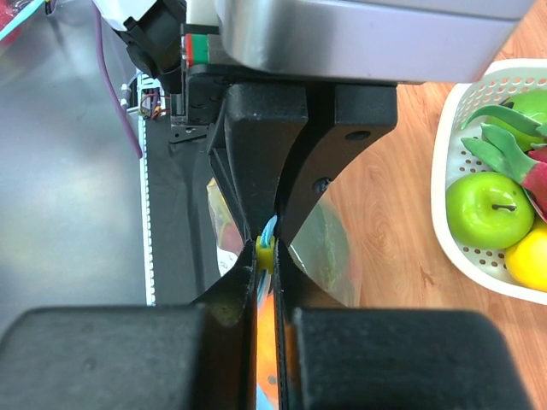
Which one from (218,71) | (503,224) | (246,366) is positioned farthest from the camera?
(503,224)

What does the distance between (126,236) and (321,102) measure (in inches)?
16.66

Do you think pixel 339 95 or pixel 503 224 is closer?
pixel 339 95

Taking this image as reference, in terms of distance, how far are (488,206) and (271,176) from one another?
28.9 cm

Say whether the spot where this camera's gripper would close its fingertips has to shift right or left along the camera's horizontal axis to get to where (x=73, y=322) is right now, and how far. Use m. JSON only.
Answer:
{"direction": "left", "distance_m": 0.019}

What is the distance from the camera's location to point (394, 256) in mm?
386

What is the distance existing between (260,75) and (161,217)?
0.399 meters

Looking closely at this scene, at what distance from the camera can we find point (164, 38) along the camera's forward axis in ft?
1.243

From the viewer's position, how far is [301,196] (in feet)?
0.432

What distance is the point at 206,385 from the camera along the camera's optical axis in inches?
1.52

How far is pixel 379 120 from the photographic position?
93 millimetres

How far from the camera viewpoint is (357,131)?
0.326 ft

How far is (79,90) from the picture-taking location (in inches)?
21.57

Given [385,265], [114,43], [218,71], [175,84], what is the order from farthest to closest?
[114,43], [175,84], [385,265], [218,71]

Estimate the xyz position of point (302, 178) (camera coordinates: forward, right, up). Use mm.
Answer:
(121, 12, 9)

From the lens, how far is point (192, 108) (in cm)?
10.9

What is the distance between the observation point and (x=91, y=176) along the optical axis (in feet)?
1.624

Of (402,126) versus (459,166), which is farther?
(402,126)

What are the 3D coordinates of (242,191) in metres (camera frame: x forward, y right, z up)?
(0.124, -0.010, 0.004)

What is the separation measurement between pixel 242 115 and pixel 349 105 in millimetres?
30

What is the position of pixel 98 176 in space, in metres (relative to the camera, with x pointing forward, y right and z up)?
(0.493, -0.256, 0.040)

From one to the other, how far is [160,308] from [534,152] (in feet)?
1.215

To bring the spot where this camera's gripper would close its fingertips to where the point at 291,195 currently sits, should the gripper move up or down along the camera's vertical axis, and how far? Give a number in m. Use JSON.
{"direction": "up", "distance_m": 0.023}

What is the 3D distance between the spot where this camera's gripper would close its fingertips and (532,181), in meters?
0.272

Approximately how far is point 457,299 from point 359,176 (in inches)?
7.03

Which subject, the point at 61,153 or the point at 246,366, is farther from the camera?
the point at 61,153

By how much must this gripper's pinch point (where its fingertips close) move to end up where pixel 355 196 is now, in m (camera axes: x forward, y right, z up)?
(0.266, 0.109, 0.028)
